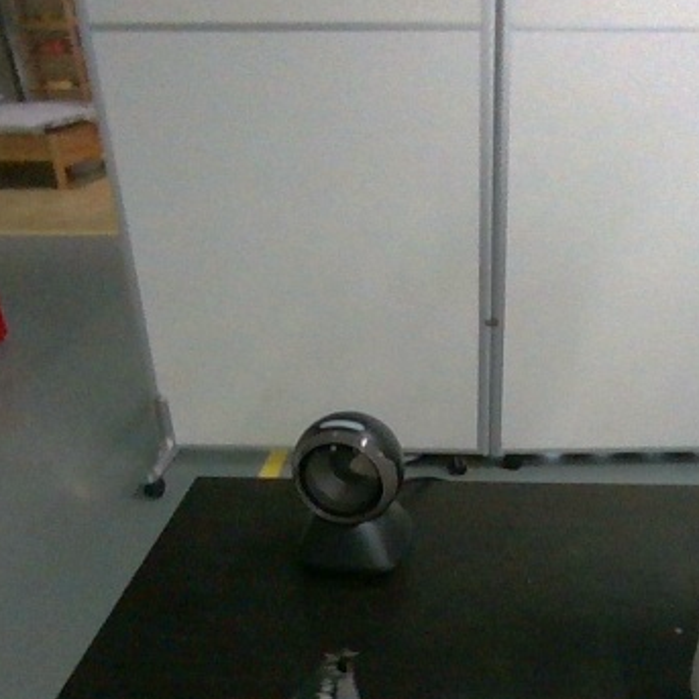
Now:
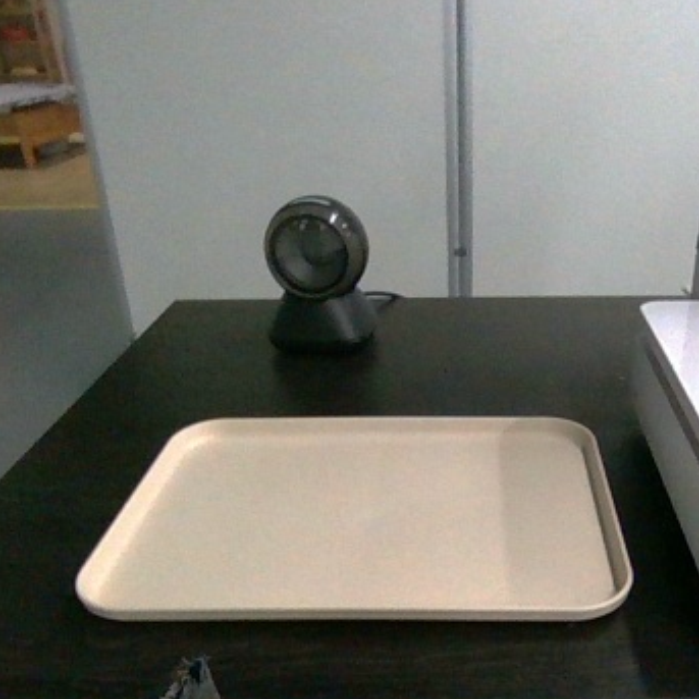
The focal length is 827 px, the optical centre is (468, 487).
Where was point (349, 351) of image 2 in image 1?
[382, 577]
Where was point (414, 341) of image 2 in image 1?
[452, 557]
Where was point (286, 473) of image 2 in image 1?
out of view
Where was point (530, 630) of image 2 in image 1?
out of view
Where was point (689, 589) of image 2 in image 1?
out of view
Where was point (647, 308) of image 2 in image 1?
out of view
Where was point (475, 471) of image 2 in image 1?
out of view
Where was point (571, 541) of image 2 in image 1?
out of view
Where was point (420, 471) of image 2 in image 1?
out of view
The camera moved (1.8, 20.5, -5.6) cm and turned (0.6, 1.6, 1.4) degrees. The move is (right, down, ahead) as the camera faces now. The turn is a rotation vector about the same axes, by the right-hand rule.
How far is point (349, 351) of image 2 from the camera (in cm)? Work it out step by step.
Match in image 1: (382, 577)
Lens distortion: small
Without the rotation = (382, 577) rotated by (-0.6, -1.6, -1.4) degrees = (361, 588)
Parallax in y = 588 - 351 = 237 px
Pixels from centre = 588 - 487 = 101 px
Depth = (focal length × move down - pixels from centre × move ahead) / parallax = (827 × 20.5 - 101 × (-5.6)) / 237 = (16953.5 - (-565.6)) / 237 = 17519.1 / 237 = 73.9 cm
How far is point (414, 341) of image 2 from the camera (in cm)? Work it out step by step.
Match in image 1: (452, 557)
Lens distortion: small
Without the rotation = (452, 557) rotated by (-0.6, -1.6, -1.4) degrees = (431, 566)
Parallax in y = 566 - 341 = 225 px
Pixels from centre = 566 - 487 = 79 px
Depth = (focal length × move down - pixels from centre × move ahead) / parallax = (827 × 20.5 - 79 × (-5.6)) / 225 = (16953.5 - (-442.4)) / 225 = 17395.9 / 225 = 77.3 cm
